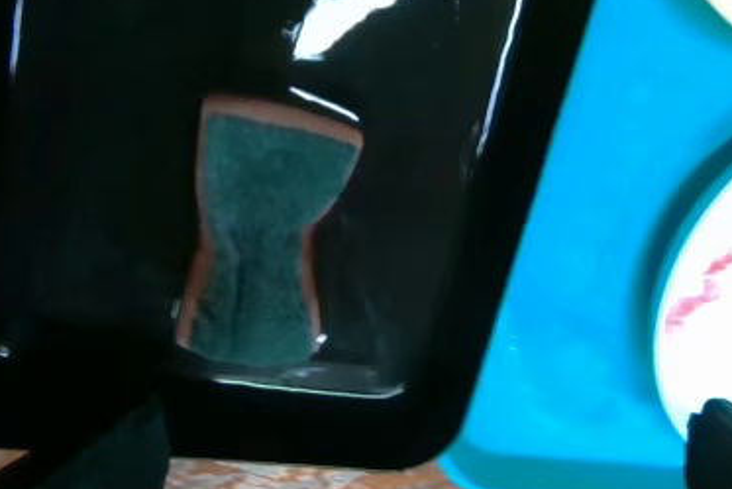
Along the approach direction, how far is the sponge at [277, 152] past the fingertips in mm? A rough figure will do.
129 mm
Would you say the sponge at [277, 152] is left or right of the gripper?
left
